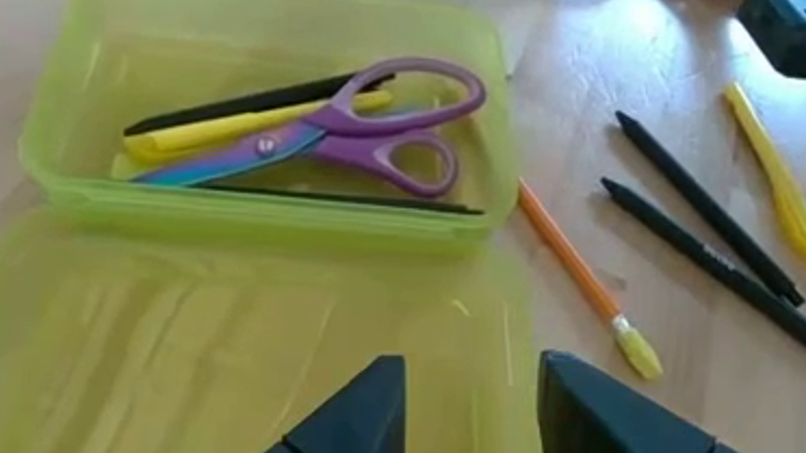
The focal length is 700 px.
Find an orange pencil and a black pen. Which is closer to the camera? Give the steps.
Orange pencil: at (640, 354), depth ≈ 32.8 cm
Black pen: at (690, 246), depth ≈ 37.1 cm
Depths: 32.8 < 37.1
Closer: orange pencil
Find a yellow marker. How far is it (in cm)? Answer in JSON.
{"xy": [804, 235], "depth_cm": 38.6}
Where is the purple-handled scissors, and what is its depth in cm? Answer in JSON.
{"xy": [332, 135], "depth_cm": 35.0}
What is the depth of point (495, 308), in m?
0.335
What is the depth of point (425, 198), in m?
0.353
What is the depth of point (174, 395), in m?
0.284
